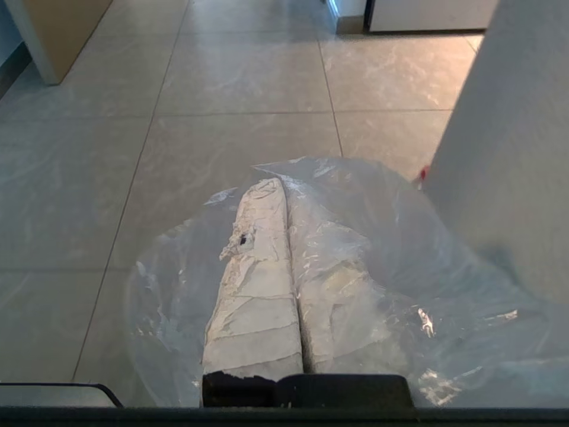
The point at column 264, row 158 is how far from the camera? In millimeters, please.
It's 1128 millimeters away.
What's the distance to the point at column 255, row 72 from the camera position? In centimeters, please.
About 144.8 centimeters from the camera.
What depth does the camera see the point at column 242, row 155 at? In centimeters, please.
Close to 113.5 centimeters.
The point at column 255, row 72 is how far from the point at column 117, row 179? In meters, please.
Best guess: 0.697 meters.
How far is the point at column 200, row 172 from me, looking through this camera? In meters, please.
1.080 meters from the camera.
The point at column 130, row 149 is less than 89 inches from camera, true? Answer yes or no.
Yes.
